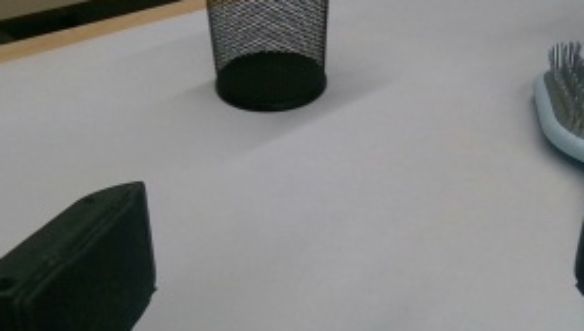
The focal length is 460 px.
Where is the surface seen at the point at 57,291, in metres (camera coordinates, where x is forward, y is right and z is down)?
(0.064, -0.032, 0.017)

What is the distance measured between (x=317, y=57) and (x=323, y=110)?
36mm

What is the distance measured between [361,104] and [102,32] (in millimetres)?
302

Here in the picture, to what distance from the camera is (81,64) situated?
1.260ft

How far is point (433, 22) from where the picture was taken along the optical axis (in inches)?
17.36

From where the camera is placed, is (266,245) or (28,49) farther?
(28,49)

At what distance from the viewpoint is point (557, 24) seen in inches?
16.93

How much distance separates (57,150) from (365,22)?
296 millimetres

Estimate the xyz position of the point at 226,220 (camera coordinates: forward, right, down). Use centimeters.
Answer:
(23.7, -3.3, 2.8)

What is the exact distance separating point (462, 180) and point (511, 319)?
0.296ft

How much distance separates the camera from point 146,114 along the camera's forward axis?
32.0 cm

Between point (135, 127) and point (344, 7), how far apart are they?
0.270m

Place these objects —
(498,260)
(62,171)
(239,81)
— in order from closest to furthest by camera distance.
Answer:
(498,260)
(62,171)
(239,81)

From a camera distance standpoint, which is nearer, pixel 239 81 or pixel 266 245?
pixel 266 245

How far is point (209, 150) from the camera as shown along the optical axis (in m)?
0.286

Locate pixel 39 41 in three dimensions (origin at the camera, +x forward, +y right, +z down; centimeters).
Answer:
(46.1, -24.7, -12.2)

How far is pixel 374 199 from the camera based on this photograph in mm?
246

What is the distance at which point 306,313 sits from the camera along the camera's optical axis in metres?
0.192

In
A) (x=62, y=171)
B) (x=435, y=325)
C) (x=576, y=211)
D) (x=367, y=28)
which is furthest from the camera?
(x=367, y=28)

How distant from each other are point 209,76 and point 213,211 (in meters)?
0.153

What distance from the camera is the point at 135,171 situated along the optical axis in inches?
10.70

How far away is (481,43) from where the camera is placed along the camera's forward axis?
0.401 m

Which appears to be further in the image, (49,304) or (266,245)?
(266,245)
